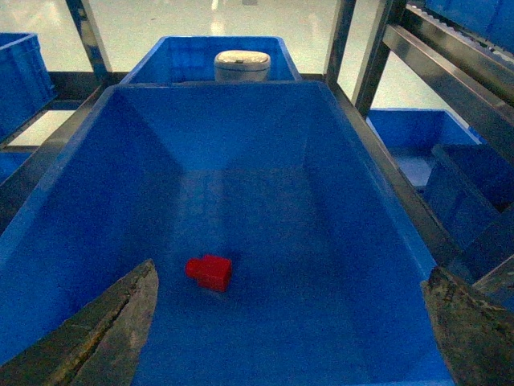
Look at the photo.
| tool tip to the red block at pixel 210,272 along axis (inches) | 9.0 |
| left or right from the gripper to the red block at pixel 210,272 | left |
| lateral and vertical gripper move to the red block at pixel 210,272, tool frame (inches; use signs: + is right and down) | -3.2, 8.5 |
